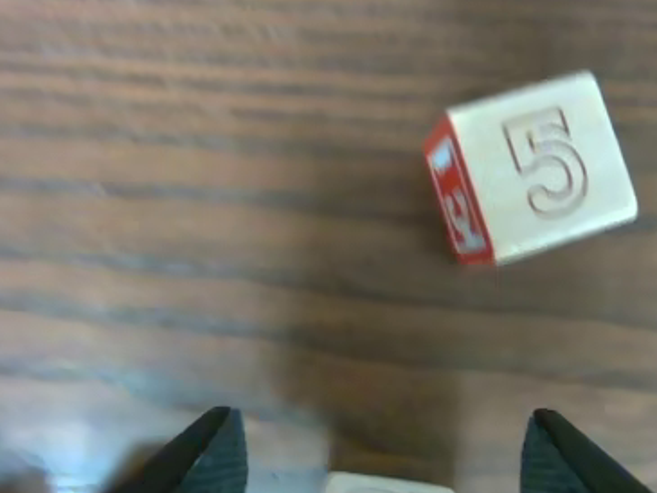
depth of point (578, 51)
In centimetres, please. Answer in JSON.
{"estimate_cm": 13.7}
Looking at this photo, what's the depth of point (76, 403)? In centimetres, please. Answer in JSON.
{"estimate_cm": 13.1}
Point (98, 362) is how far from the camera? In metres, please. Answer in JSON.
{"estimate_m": 0.132}
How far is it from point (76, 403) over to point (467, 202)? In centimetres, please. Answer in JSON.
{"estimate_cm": 9.3}
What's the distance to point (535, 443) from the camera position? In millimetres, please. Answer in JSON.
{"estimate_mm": 86}
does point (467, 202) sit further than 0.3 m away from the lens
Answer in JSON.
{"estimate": false}
